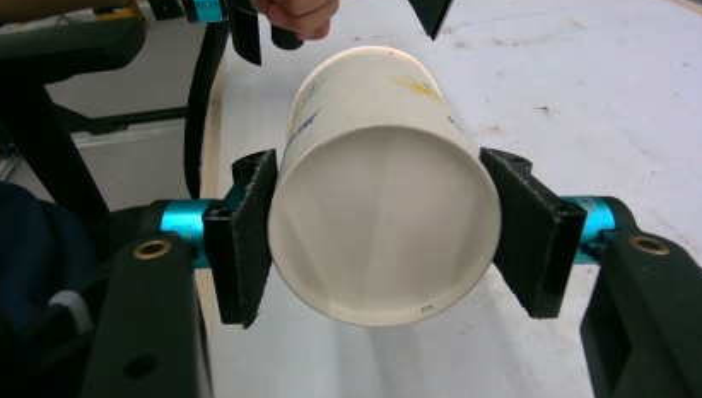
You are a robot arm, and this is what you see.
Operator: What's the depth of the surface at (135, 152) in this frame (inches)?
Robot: About 49.3 in.
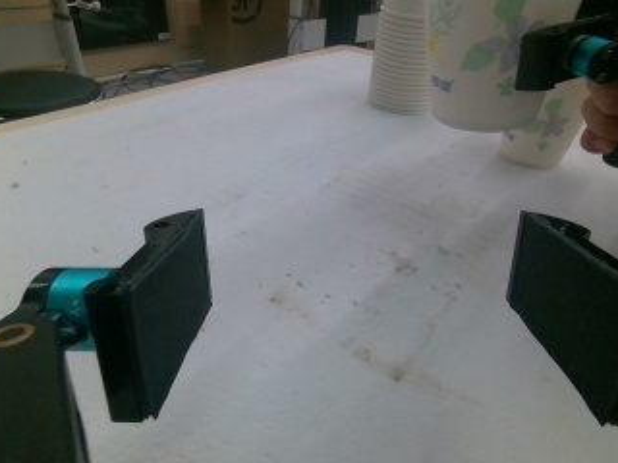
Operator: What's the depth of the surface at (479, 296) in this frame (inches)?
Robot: About 8.7 in.
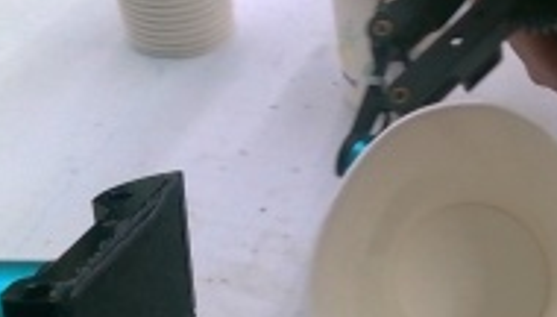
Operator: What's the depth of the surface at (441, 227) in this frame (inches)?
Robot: About 6.6 in.
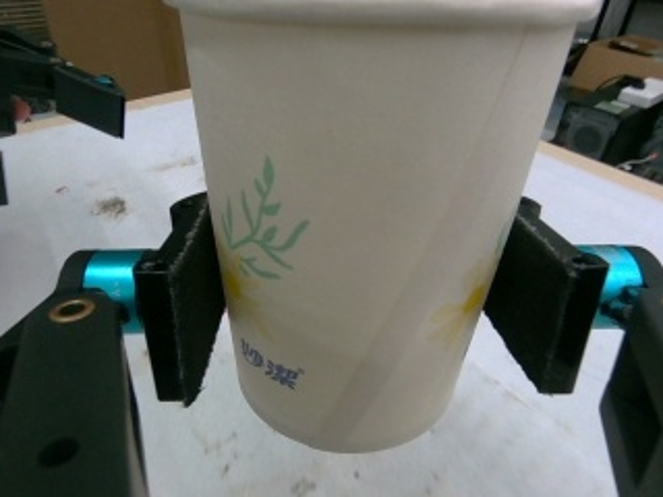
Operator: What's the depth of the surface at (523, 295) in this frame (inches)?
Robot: About 3.2 in.
